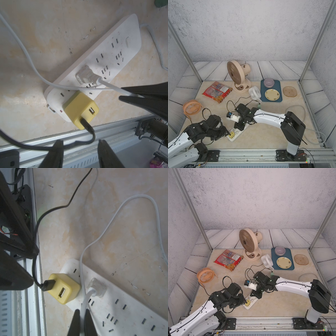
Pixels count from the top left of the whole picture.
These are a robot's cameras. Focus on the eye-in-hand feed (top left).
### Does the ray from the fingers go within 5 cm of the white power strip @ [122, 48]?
no

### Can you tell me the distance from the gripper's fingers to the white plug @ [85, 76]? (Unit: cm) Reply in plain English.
I estimate 8.4 cm.

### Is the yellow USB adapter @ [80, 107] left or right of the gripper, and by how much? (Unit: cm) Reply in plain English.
Should be 0.6 cm right.

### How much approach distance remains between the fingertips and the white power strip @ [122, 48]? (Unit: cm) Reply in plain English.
Around 13.7 cm to go.

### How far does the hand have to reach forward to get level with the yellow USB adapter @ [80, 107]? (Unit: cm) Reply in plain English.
Still 4.8 cm.

